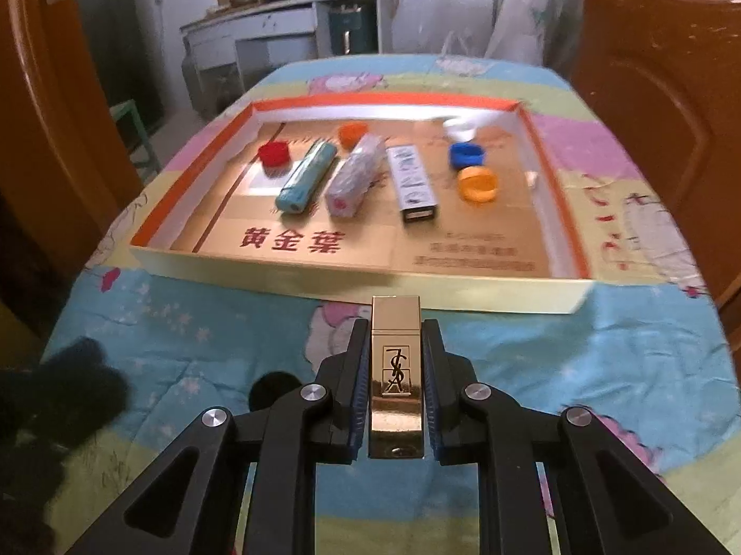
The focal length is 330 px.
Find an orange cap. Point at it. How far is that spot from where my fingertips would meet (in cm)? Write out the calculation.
Where the fingertips would meet: at (401, 334), depth ≈ 12.9 cm
Orange cap: at (476, 181), depth ≈ 23.4 cm
Forward = object depth - fingertip depth = 23.4 - 12.9 = 10.5 cm
Right of the fingertips ≈ 5.7 cm
Down from the fingertips ≈ -8.3 cm
Straight-line distance = sqrt(forward^2 + right^2 + down^2) = sqrt(10.5^2 + 5.7^2 + (-8.3)^2) = 14.5 cm
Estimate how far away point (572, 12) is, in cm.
108.6
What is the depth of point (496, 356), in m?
0.15
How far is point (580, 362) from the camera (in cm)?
14.8
